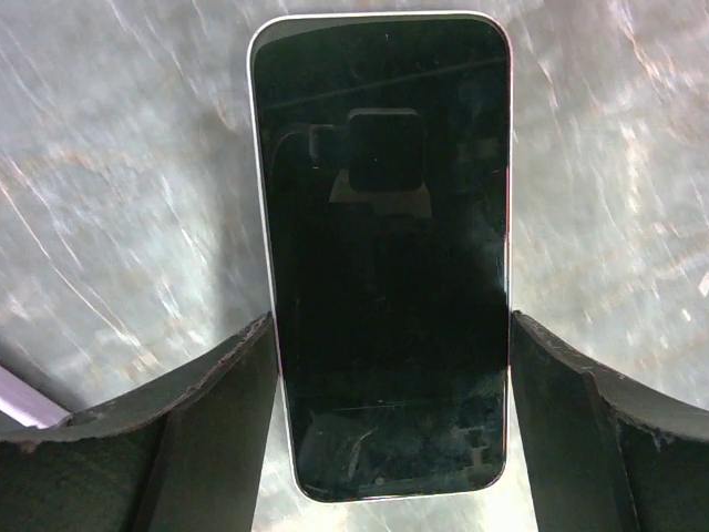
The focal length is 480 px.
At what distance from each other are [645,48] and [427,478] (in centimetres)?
15.1

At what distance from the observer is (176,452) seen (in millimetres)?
79

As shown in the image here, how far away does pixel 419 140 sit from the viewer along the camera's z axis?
5.00 inches

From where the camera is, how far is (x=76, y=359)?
0.155 meters

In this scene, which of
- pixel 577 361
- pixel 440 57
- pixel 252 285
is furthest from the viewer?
pixel 252 285

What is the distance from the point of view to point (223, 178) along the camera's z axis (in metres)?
0.142

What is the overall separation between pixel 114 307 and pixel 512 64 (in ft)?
0.456

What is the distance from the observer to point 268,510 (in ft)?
0.574

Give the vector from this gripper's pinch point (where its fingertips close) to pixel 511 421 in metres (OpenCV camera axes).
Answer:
(0.044, 0.038, 0.022)

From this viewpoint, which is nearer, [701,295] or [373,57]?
[373,57]

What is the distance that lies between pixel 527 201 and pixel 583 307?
4.4cm

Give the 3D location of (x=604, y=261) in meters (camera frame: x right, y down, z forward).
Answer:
(0.085, -0.002, 0.155)

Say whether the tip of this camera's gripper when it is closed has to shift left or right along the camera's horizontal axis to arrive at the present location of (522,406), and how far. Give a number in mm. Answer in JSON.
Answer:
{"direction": "right", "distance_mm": 33}

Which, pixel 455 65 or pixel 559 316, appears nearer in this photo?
pixel 455 65

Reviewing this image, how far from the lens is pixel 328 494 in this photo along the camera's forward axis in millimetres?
155

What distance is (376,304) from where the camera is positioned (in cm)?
13.8

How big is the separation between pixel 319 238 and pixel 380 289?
0.022 metres

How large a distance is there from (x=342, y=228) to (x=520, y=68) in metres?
0.071

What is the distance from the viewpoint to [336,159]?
0.421 ft

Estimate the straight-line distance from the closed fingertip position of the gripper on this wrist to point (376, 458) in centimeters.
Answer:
4.2

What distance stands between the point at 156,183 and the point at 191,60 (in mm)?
35

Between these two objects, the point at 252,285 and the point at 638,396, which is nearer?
the point at 638,396

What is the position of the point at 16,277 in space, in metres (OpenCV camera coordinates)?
(-0.097, 0.003, 0.147)

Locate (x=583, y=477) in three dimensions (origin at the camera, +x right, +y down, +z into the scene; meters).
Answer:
(0.042, 0.039, 0.084)

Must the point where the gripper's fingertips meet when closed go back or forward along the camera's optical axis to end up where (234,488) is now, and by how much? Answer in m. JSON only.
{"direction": "back", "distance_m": 0.043}

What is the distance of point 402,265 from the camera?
0.444ft

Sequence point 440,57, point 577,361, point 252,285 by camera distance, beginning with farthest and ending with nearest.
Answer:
point 252,285, point 440,57, point 577,361
